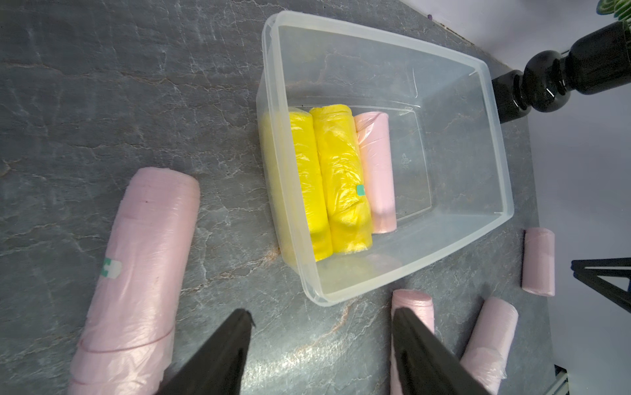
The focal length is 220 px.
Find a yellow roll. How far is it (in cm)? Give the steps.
Location: (334, 122)
Edges: (322, 182), (362, 175)
Span in pixels = √((362 - 322)² + (182 - 175)²) = 41 px
Physical span ≈ 4.1 cm
Depth = focal length · physical span / span in pixels = 220 · 4.1 / 41 = 22.0 cm
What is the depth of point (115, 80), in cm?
17.9
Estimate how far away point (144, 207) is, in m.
0.144
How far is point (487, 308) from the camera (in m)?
0.379
